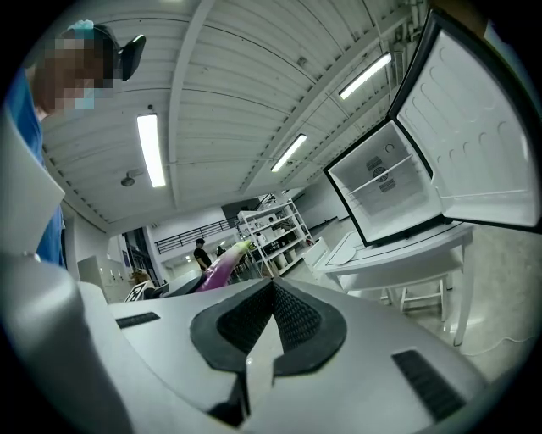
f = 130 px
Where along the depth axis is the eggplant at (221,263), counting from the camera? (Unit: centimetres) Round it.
23
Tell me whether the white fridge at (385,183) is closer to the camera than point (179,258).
Yes
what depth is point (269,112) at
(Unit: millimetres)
1840
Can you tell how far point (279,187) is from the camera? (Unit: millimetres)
4888
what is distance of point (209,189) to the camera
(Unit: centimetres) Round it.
313
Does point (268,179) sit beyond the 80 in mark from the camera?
Yes
